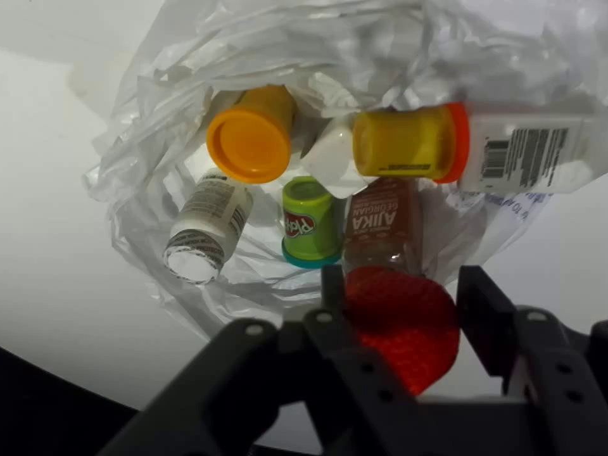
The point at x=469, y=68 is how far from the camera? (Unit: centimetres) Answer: 22.6 centimetres
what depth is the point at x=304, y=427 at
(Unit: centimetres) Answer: 69.1 centimetres
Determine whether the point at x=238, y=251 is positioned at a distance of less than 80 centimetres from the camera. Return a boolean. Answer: true
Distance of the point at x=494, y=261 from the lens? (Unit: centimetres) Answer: 37.8 centimetres
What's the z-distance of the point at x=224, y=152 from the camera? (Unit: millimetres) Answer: 284 millimetres
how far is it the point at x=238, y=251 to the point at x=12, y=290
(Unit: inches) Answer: 13.3 inches
